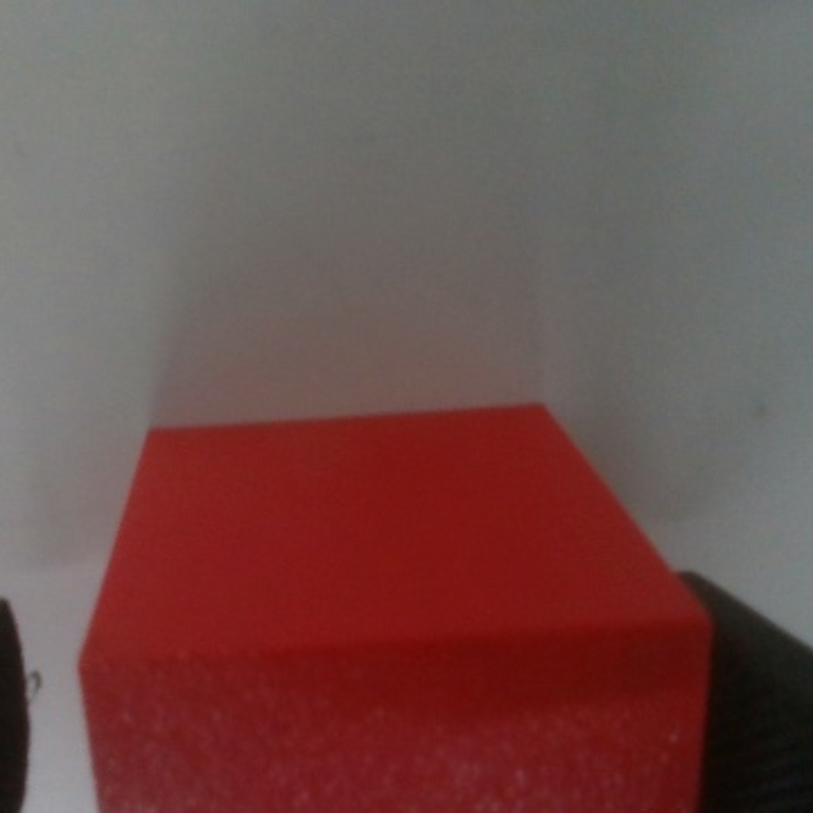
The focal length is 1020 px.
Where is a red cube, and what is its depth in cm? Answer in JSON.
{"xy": [391, 599], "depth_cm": 9.6}
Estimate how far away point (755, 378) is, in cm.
13.4
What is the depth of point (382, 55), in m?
0.122
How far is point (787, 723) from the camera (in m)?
0.088
